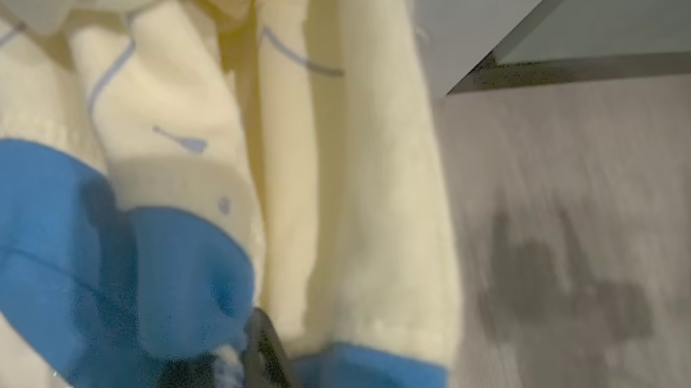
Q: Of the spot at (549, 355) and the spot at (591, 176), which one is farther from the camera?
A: the spot at (591, 176)
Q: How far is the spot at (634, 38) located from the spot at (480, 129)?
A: 133 mm
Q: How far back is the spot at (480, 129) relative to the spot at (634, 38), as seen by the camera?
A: 73 mm
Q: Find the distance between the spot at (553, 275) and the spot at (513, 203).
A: 73 mm
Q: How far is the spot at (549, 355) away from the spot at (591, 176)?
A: 182 mm
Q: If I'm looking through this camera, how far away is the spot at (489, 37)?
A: 396 mm
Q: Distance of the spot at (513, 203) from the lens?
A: 506 mm
